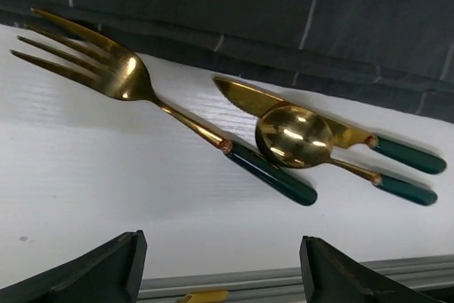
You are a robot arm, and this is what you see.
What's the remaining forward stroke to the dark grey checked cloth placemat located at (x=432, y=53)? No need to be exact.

approximately 4 inches

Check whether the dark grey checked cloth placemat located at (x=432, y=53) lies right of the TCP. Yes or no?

yes

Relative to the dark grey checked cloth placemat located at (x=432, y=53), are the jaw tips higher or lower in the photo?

lower

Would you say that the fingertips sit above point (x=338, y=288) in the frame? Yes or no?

yes

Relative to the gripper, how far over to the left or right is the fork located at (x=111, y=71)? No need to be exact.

2 inches left

